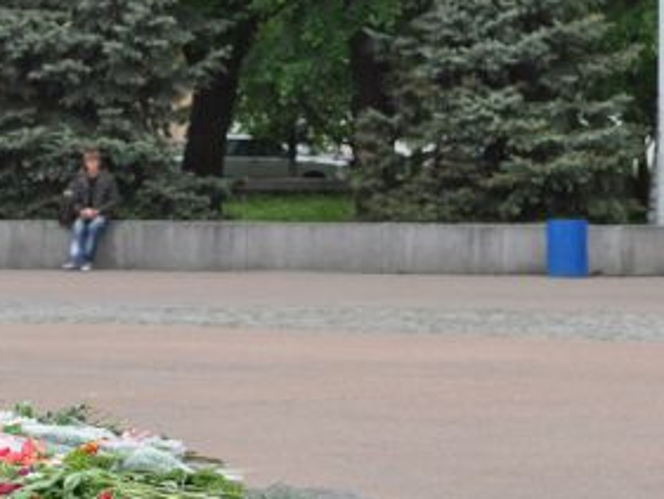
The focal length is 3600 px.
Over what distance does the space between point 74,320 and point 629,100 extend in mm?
16513

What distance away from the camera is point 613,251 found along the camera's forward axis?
1766 inches

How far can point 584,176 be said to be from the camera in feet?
151

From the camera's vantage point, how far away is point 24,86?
155ft

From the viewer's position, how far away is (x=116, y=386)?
875 inches

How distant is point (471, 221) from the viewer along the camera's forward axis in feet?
154

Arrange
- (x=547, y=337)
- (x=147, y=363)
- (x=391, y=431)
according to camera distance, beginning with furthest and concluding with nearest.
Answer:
1. (x=547, y=337)
2. (x=147, y=363)
3. (x=391, y=431)

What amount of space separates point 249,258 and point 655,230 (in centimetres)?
522

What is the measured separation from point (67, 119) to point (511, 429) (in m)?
28.4

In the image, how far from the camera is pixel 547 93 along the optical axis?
47.3m

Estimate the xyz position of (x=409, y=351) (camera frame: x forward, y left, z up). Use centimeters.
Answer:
(2698, -59, -76)

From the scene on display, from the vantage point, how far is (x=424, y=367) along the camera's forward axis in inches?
979

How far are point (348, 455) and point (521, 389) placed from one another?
5601mm

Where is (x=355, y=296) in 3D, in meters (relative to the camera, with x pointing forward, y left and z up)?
(37.48, -0.25, -0.49)

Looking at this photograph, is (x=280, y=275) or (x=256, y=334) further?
(x=280, y=275)

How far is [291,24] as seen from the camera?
49.1 meters

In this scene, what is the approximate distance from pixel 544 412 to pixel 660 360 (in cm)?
564

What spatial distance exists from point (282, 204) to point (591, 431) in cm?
5062

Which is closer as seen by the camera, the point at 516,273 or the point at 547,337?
the point at 547,337

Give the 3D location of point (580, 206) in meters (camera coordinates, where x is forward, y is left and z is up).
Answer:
(46.98, -3.24, 0.56)

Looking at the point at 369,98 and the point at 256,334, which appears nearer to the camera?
the point at 256,334

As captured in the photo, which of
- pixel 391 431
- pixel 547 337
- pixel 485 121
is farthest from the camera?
pixel 485 121

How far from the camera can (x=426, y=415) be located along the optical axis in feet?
66.8
